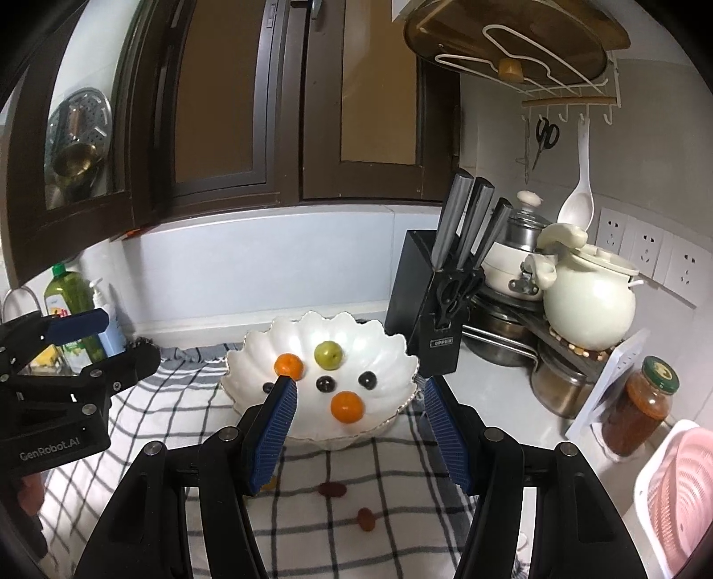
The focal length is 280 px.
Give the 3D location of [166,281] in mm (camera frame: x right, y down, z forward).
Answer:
(-387, -50, 447)

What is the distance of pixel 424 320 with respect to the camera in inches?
16.32

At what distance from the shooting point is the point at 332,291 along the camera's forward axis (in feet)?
1.82

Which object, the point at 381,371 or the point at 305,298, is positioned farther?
the point at 305,298

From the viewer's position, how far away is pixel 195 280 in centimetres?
46.7

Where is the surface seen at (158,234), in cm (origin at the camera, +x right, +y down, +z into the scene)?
(-38.3, -13.6, 40.4)

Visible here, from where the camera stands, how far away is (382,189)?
1.801 feet

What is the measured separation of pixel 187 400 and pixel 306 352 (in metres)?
0.23

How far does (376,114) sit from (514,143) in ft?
1.03

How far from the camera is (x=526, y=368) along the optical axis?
18.36 inches

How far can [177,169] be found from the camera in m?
0.48

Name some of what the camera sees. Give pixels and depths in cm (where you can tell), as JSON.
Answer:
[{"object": "green fruit", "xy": [328, 354], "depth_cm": 43.9}, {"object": "white scalloped bowl", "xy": [388, 356], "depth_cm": 44.6}, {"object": "sauce jar", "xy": [641, 405]}]

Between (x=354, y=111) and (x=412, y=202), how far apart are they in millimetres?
243

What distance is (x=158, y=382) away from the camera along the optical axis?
395 millimetres

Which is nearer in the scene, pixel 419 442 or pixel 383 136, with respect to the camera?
pixel 419 442

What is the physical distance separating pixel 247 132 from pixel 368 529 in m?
0.73

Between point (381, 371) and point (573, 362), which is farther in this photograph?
point (381, 371)

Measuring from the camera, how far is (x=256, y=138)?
1.642 ft
